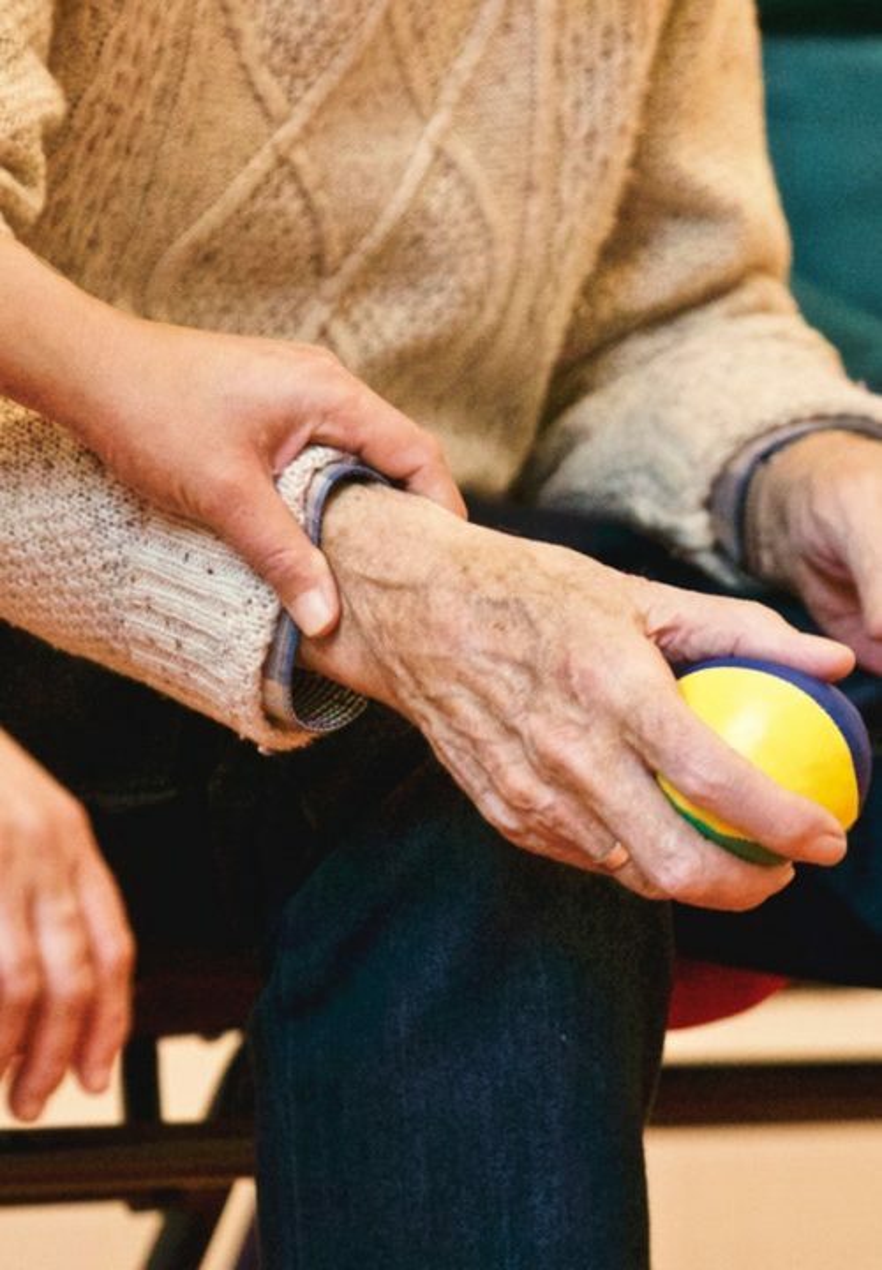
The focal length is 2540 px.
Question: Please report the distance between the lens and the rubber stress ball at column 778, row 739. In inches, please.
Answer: 29.3

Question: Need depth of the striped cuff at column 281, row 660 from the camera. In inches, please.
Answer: 32.5

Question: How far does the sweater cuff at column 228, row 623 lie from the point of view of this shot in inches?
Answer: 32.8

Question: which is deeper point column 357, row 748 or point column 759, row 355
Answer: point column 759, row 355

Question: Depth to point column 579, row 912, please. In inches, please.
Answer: 32.5

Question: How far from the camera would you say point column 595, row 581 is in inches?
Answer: 30.4

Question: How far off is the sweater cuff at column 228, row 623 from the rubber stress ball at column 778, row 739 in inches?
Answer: 7.6

